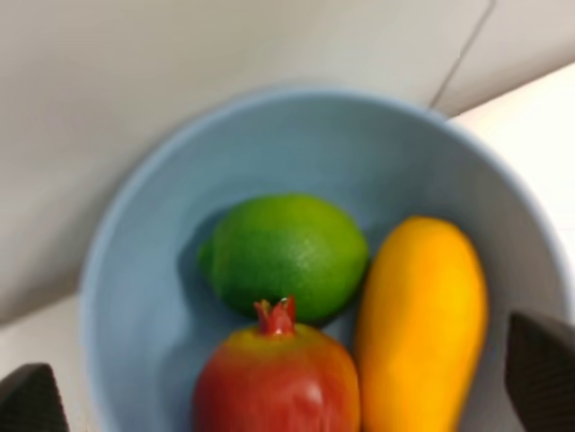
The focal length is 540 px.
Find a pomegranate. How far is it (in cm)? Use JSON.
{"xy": [278, 382], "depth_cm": 20.6}
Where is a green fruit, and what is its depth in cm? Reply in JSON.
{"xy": [287, 251], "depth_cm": 24.8}
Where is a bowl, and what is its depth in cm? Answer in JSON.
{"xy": [145, 270], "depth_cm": 25.9}
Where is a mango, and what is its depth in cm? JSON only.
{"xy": [423, 324], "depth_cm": 24.0}
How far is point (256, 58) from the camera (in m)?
0.243
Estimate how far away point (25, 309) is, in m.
0.286
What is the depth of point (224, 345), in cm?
23.3
